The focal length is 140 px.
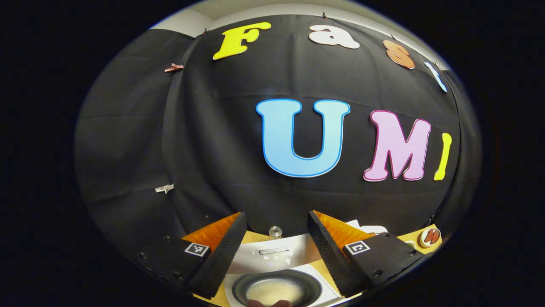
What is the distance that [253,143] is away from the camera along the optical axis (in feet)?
1.603

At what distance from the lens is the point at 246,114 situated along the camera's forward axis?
1.548ft

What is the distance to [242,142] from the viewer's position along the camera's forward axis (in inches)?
19.61

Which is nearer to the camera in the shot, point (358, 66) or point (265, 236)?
point (358, 66)

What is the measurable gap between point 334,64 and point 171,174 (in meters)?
0.917

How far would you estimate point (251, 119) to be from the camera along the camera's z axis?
47.2 cm

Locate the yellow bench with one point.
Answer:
[414,236]

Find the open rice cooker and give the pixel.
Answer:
(276, 273)

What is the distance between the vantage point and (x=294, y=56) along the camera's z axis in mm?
382

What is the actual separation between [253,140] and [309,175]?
0.244m

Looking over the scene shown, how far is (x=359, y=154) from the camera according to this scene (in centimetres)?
40.7

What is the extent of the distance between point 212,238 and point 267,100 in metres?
0.468

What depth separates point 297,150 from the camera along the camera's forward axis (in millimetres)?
457

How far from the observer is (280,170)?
0.478m

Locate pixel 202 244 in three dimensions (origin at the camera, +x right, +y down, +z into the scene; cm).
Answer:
(-5.4, 7.7, 7.3)

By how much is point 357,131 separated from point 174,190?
88.1cm

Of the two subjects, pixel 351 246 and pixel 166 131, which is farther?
pixel 166 131

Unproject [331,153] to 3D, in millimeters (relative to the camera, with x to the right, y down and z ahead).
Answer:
(194, -12, 431)

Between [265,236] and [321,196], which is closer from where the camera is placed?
[321,196]
